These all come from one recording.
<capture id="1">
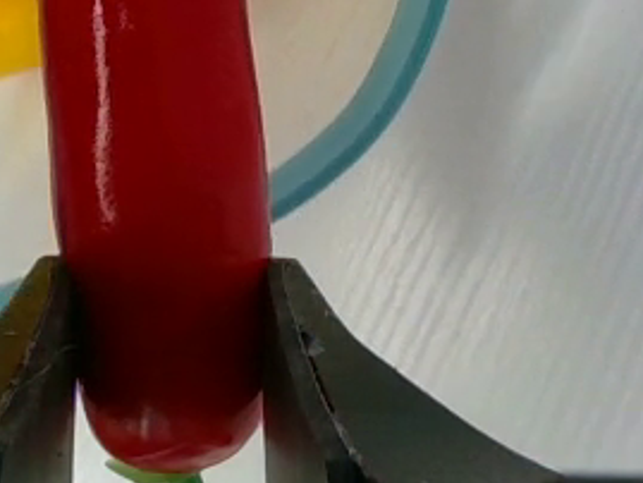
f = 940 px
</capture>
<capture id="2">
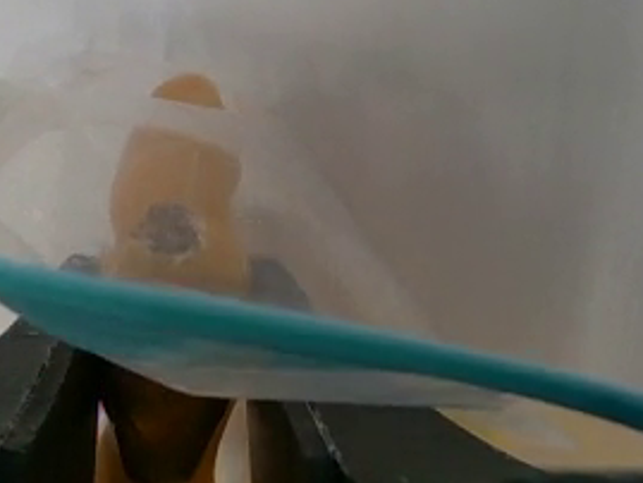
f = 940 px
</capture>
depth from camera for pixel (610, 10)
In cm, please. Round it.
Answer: Around 17 cm
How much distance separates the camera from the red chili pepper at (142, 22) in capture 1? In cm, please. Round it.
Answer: Around 12 cm
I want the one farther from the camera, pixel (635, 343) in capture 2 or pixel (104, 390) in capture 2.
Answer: Pixel (635, 343) in capture 2
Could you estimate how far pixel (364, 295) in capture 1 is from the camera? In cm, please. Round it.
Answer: Around 26 cm
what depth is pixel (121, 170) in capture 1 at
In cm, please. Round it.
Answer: Around 12 cm
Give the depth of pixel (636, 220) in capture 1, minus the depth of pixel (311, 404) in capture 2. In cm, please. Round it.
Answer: 14 cm
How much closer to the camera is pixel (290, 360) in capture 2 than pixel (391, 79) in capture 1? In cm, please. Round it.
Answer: 14 cm
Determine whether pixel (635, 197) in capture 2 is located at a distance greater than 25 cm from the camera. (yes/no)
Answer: No
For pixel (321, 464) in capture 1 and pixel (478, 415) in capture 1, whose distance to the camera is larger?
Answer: Pixel (478, 415) in capture 1
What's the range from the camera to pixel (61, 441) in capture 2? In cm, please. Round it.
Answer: Around 9 cm
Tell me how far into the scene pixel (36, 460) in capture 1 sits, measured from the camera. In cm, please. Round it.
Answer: Around 9 cm
